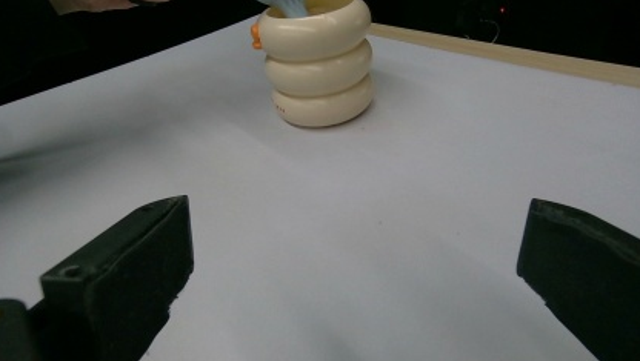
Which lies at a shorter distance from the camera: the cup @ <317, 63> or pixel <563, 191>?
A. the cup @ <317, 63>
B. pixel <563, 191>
B. pixel <563, 191>
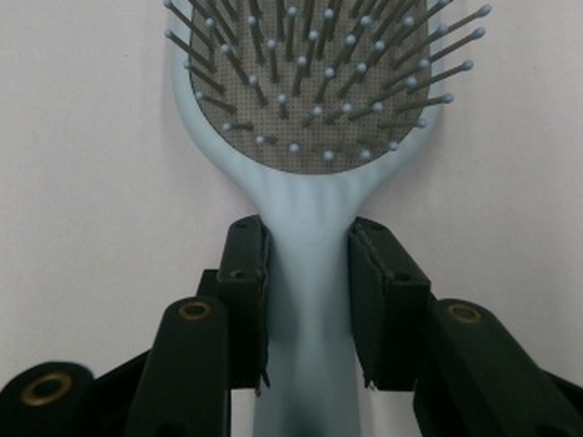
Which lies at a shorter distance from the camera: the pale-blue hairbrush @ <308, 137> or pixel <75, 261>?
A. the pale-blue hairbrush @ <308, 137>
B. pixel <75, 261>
A. the pale-blue hairbrush @ <308, 137>
